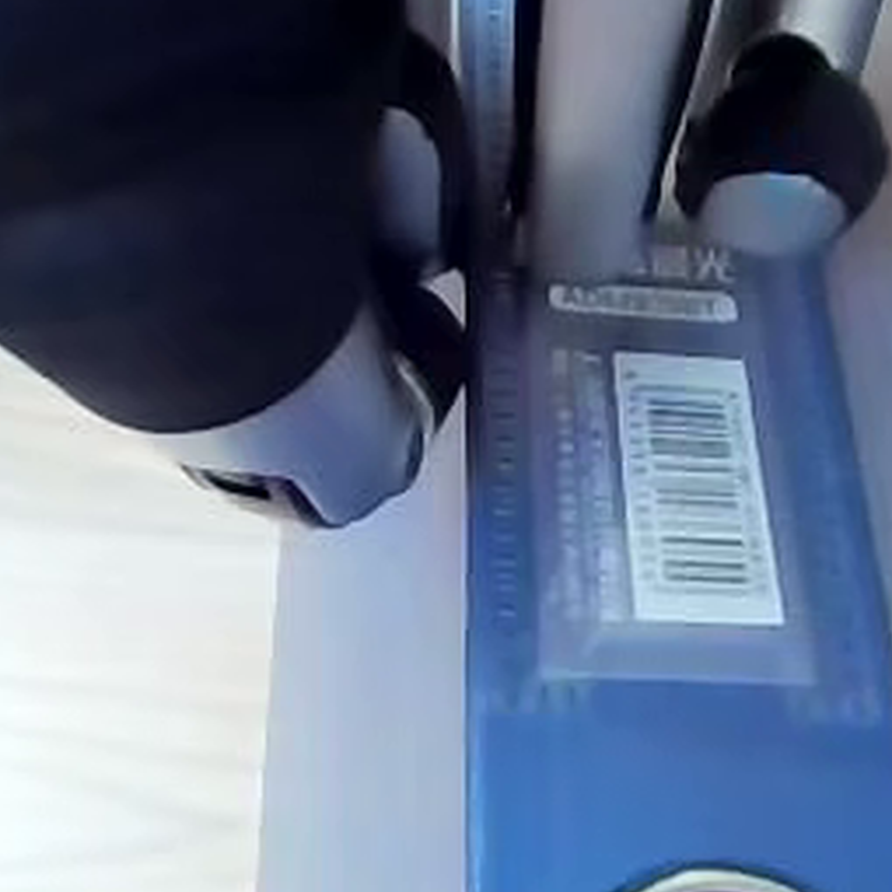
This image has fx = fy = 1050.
the white label near [697, 533] overall length ... 2.9 cm
the white label near [697, 533] distance from viewpoint ... 11.1 cm
breadth of the white label near [697, 533] ... 1.5 cm
